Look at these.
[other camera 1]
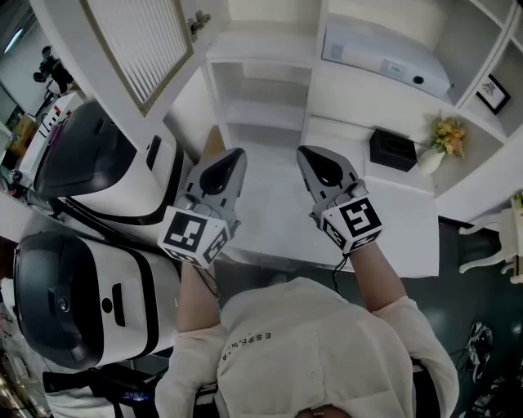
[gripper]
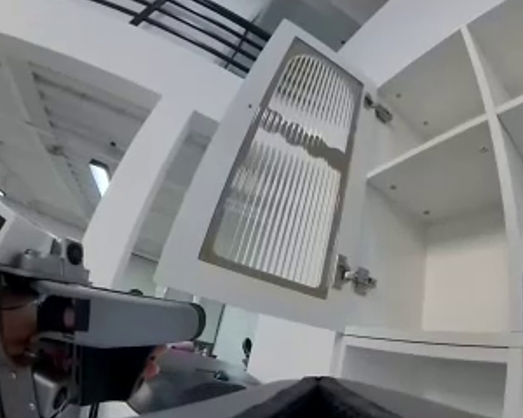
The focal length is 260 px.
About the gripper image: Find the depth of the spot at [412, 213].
~559 millimeters

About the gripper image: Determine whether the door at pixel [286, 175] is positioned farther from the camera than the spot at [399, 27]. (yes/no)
no

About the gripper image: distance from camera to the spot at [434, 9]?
~1005 millimeters

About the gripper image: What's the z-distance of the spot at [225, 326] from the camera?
~5885 millimeters

